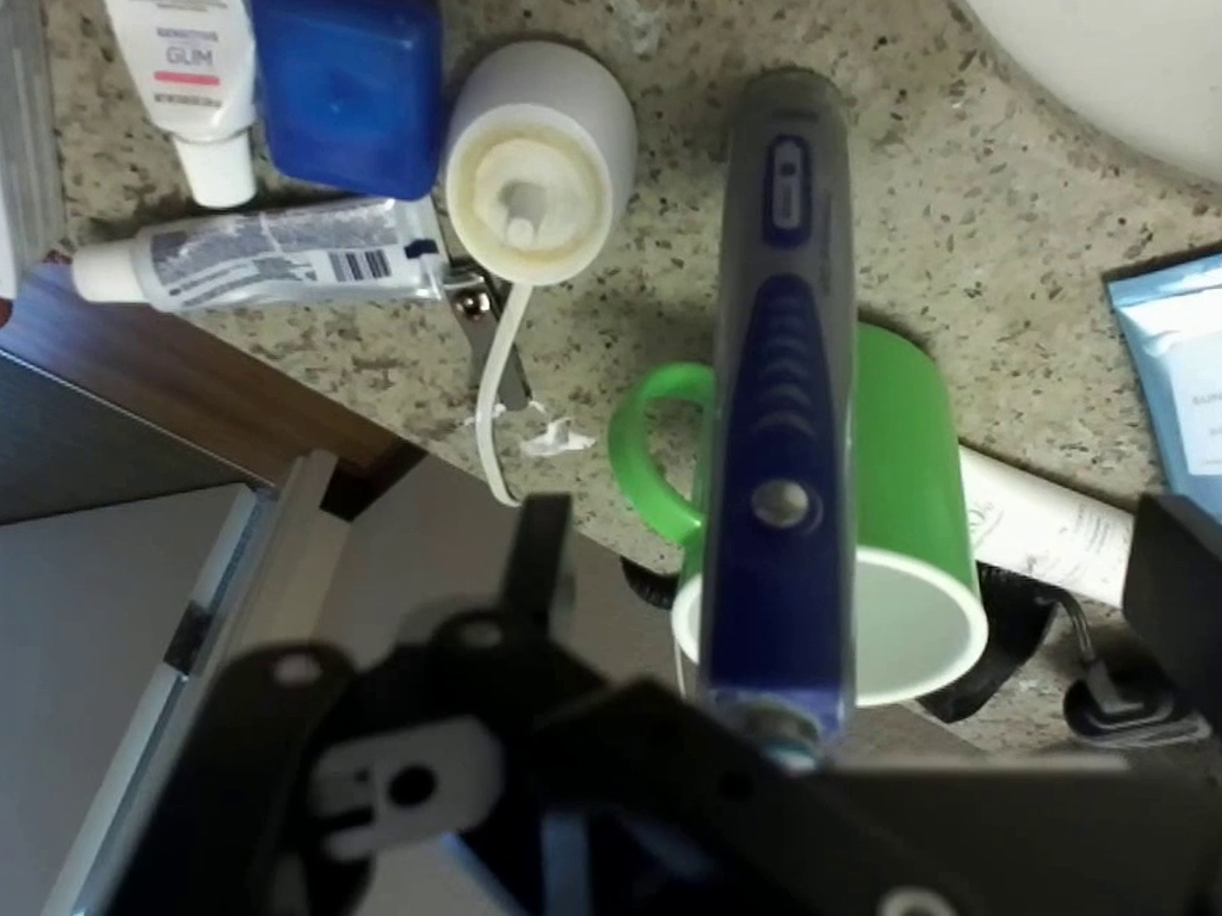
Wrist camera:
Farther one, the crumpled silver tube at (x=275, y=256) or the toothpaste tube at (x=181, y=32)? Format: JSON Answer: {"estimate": "crumpled silver tube"}
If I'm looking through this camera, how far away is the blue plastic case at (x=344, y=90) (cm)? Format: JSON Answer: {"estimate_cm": 23.6}
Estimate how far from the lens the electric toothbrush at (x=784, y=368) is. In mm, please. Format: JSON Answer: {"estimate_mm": 180}
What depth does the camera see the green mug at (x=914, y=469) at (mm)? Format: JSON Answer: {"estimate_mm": 255}
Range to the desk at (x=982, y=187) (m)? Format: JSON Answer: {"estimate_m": 0.258}
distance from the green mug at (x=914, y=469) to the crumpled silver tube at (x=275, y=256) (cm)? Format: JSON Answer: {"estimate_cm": 18.1}
